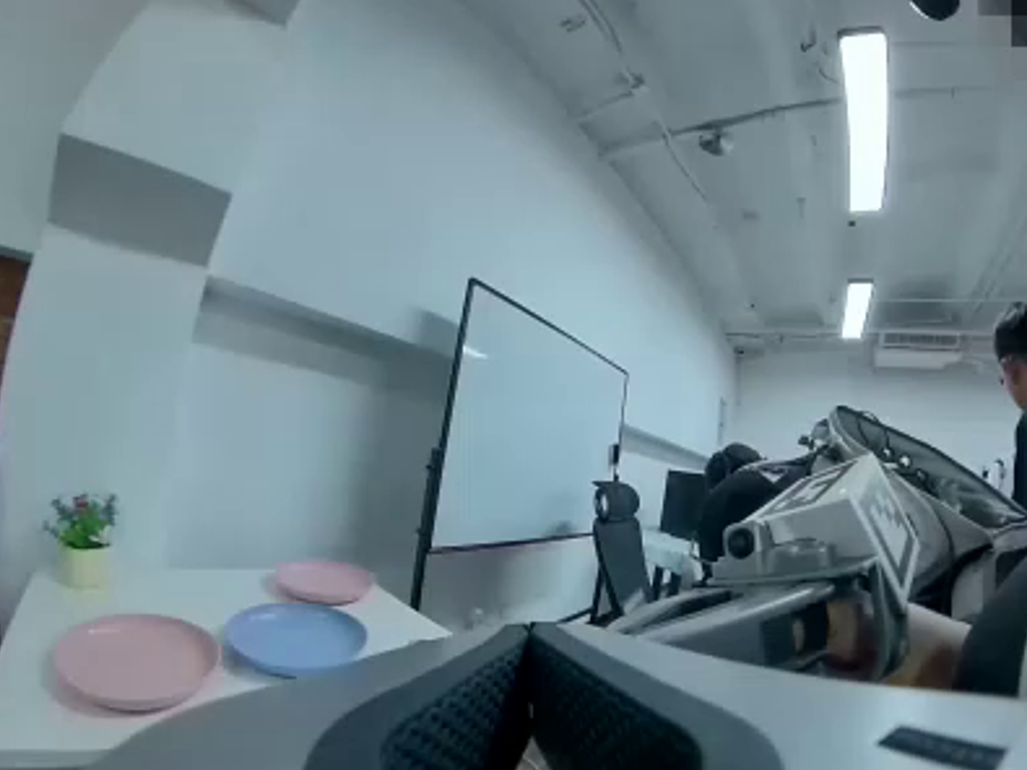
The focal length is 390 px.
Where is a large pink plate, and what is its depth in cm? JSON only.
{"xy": [183, 651], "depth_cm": 47.5}
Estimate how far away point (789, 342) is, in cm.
478.5
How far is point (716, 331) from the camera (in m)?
4.412
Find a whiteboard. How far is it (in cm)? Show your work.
Location: (534, 412)
Opposite edges: (516, 543), (547, 324)
Apparent span = √((547 − 516)² + (543 − 324)²) = 221 px
Physical span ≈ 91.9 cm
Distance = focal length × physical span ÷ apparent span = 390 × 91.9 ÷ 221 = 162.2 cm
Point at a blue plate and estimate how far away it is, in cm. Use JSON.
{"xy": [274, 638], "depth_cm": 60.0}
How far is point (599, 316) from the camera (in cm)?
229.6
